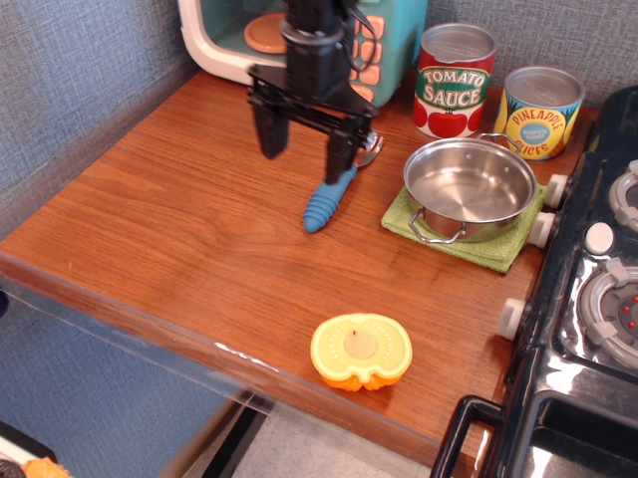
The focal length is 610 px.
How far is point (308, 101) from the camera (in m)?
0.402
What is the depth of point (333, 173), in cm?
43.1
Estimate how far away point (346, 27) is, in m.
0.389
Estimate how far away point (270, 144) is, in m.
0.450
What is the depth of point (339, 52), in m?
0.395
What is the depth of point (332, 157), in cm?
42.0
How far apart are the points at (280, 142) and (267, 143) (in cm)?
1.6
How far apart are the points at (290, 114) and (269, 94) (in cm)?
2.0
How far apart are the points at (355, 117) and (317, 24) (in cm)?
6.9
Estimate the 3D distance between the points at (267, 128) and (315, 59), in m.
0.075
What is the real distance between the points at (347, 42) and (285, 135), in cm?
9.4
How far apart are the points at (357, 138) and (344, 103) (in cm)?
2.6
